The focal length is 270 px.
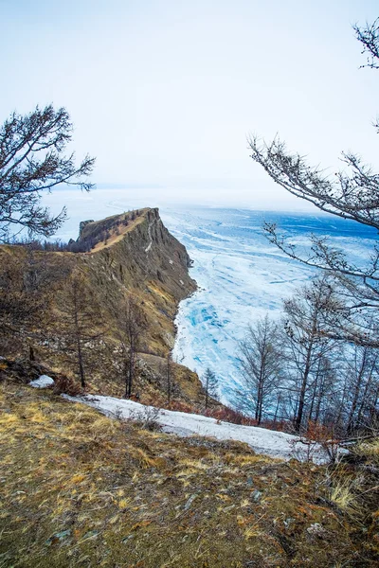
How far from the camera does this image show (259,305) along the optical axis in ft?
197

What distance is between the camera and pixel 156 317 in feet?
131

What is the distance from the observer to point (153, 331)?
34625 mm

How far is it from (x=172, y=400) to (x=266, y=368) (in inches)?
251

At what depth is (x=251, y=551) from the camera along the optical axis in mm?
2383

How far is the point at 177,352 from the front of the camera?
36.2 m

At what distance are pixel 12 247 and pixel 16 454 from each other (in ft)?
92.9

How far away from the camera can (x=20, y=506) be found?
3062 mm

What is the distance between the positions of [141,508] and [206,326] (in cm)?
4377

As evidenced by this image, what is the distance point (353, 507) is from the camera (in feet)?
9.58

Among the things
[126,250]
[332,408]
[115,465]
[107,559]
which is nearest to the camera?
[107,559]

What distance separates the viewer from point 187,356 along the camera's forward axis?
120ft

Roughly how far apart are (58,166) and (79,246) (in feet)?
191

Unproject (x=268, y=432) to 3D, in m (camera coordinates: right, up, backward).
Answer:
(2.51, -4.71, -8.70)

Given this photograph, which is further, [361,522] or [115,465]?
[115,465]

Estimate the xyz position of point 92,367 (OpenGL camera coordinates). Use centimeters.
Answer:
(-622, -537, -1752)

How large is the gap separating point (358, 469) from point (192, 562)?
2.57 metres

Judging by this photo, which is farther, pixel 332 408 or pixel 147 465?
pixel 332 408

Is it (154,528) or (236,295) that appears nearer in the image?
(154,528)

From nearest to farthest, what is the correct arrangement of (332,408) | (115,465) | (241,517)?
(241,517), (115,465), (332,408)

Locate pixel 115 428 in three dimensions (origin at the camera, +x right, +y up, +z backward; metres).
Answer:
(-1.60, -3.11, -5.89)

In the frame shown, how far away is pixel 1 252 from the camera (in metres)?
25.2

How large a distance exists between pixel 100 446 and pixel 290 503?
3.13m
